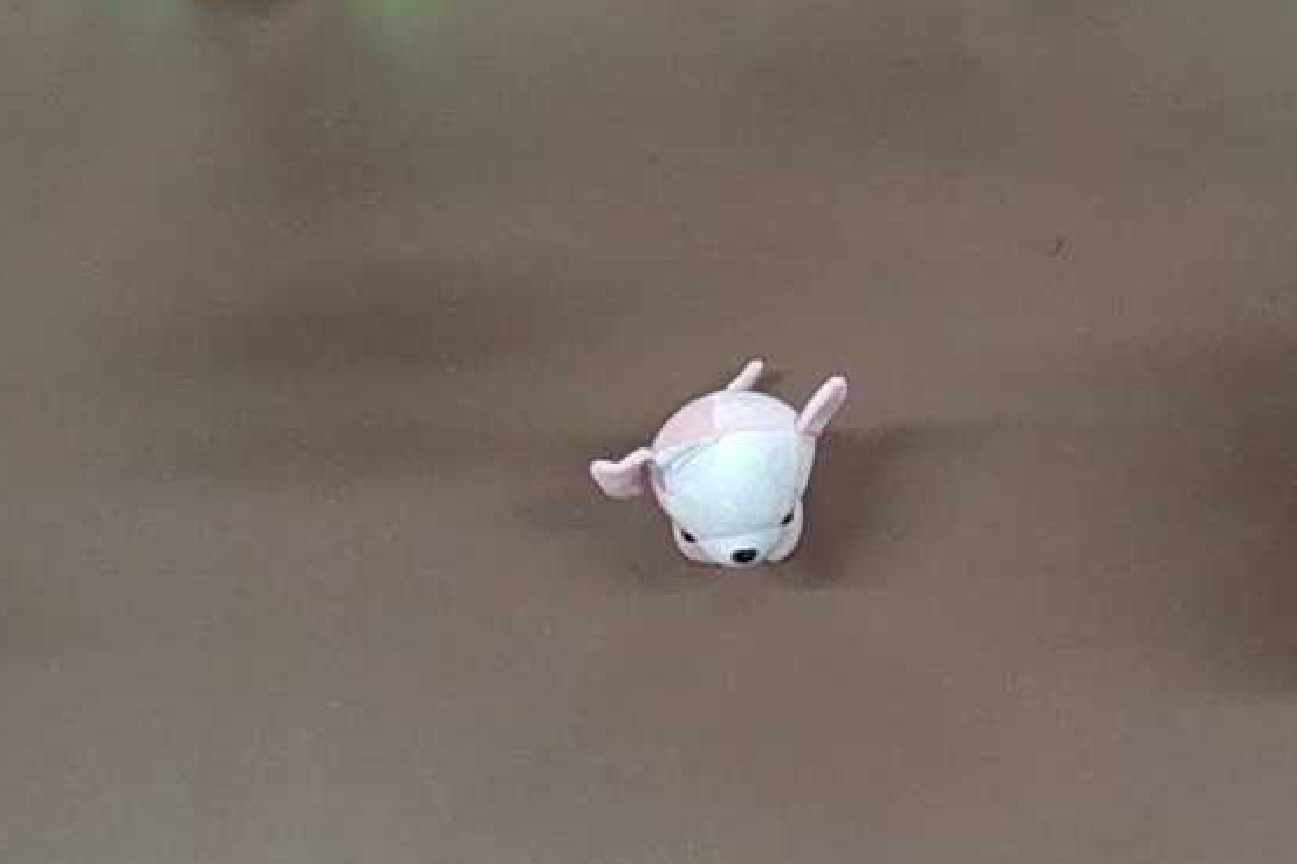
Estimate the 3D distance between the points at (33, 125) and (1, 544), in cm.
35.5
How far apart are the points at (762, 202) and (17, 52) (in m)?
0.635
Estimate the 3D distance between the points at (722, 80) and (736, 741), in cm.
53.5
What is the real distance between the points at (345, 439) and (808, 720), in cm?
41.0
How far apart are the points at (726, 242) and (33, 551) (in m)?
0.556
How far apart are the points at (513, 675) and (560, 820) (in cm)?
10.8
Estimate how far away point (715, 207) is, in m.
1.213
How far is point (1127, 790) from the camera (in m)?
1.047
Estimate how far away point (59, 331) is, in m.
1.185
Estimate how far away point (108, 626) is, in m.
1.103
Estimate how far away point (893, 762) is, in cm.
106.0
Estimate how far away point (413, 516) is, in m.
1.131
